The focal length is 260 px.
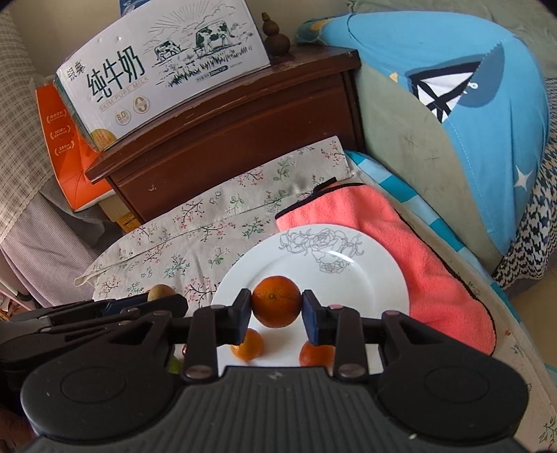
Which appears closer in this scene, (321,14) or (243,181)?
(243,181)

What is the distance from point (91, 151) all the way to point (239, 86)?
1.256 feet

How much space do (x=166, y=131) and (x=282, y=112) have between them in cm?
18.3

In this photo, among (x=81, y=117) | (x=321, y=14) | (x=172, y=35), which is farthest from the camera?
(x=321, y=14)

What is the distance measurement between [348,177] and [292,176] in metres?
0.092

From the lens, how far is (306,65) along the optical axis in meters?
0.321

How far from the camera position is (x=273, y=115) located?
0.381 m

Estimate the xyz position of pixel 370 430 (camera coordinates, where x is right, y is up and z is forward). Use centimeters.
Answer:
(1.9, -3.8, 3.7)

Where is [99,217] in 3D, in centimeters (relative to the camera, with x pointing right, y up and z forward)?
(-45.3, 4.3, 56.0)

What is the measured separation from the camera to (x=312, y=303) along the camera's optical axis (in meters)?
0.114

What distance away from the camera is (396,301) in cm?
20.6

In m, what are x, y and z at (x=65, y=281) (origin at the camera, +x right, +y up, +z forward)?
(-0.565, -0.128, 0.524)

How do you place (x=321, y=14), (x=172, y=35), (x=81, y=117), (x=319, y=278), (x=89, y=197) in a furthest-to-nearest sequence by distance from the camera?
(x=321, y=14)
(x=89, y=197)
(x=81, y=117)
(x=172, y=35)
(x=319, y=278)

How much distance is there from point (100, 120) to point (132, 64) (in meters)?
0.118

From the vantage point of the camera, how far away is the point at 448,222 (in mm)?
271

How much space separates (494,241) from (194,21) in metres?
0.506

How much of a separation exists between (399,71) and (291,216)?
232 mm

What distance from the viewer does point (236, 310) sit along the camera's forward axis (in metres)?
0.107

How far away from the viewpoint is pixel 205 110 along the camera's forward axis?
1.118 feet

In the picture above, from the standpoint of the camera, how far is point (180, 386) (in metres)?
0.051

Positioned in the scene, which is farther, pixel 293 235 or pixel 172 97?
pixel 172 97

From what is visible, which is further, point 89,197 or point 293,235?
point 89,197

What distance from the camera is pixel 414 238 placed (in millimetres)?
239
